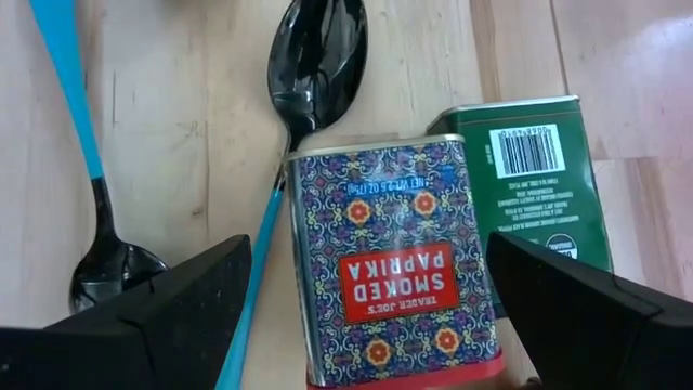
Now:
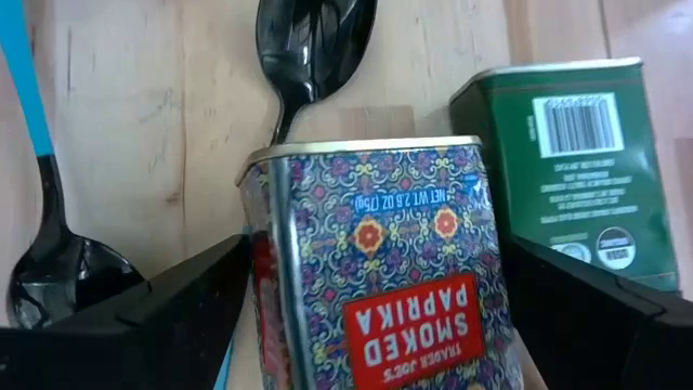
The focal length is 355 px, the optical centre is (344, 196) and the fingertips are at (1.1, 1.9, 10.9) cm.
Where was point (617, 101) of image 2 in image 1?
[559, 130]
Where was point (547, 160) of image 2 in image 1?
[502, 180]
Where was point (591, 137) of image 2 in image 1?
[538, 160]
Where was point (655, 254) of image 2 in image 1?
[593, 255]
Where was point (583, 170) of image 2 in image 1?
[532, 187]
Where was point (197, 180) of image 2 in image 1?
[218, 196]
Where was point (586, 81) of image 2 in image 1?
[533, 115]
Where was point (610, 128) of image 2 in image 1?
[553, 153]
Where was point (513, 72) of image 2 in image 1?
[473, 108]
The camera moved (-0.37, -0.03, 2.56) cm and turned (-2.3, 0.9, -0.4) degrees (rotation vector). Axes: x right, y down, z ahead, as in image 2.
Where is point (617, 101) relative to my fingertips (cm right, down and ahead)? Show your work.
In image 1: (559, 130)
Lens distortion: small
Corrected for the turn = (559, 130) rotated by (2.3, -0.9, 0.4) degrees = (554, 117)
Disparity in x = 554 - 617 = -63 px
Pixels from centre = 554 - 344 = 210 px
Depth = (focal length · move right - pixels from centre · move ahead) / disparity = (355 · (-0.37) - 210 · 2.56) / (-63) = (-131.35 - 537.6) / (-63) = -668.95 / (-63) = 10.6 cm
Right of the camera ≈ 8.3 cm
Down from the camera ≈ -2.9 cm
From the fingertips = (right, down, depth) - fingertips = (8.3, -2.9, 10.6) - (1.1, 1.9, 10.9) = (7.2, -4.8, -0.3) cm
Is that point where the fingertips would close? no
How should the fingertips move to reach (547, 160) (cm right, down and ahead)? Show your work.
In image 1: (502, 180)
Lens distortion: small
Corrected for the turn = (502, 180) rotated by (2.3, -0.9, 0.4) degrees = (496, 167)
Disparity in x = 496 - 547 = -51 px
Pixels from centre = 496 - 344 = 152 px
Depth = (focal length · move right - pixels from centre · move ahead) / disparity = (355 · (-0.37) - 152 · 2.56) / (-51) = (-131.35 - 389.12) / (-51) = -520.47 / (-51) = 10.2 cm
Right of the camera = (x - centre x) · depth / focal length = (547 - 344) · 10.2 / 355 = 5.8 cm
Down from the camera = (y - centre y) · depth / focal length = (160 - 196) · 10.2 / 355 = -1.0 cm
From the fingertips = (right, down, depth) - fingertips = (5.8, -1.0, 10.2) - (1.1, 1.9, 10.9) = (4.7, -2.9, -0.7) cm
Is that point where the fingertips would close? no
